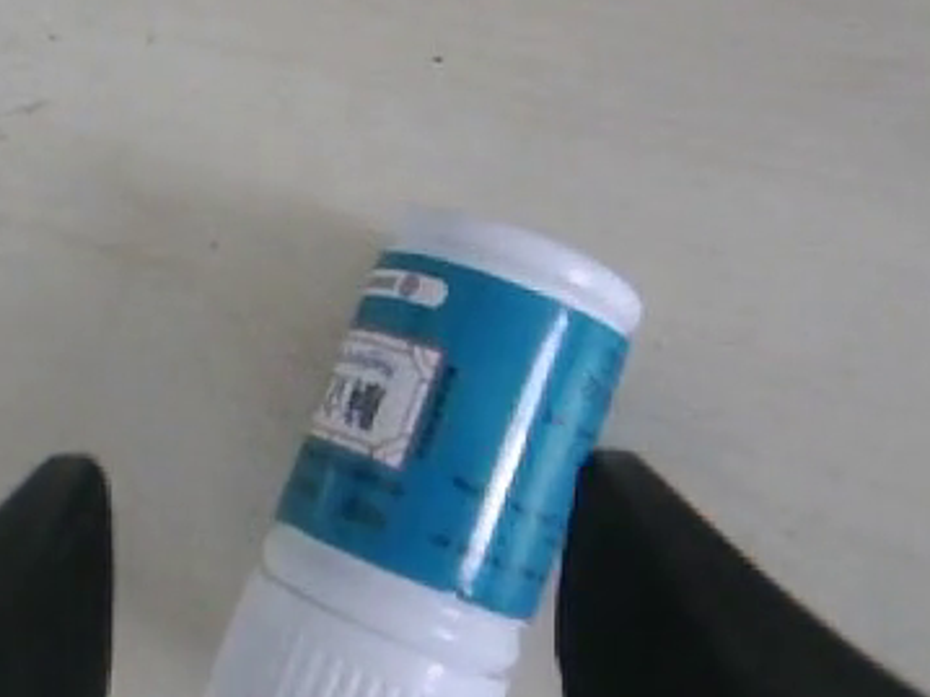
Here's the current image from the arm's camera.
lateral correction for the bottle at x=462, y=444 ... Right
depth of the bottle at x=462, y=444 ... 152 mm
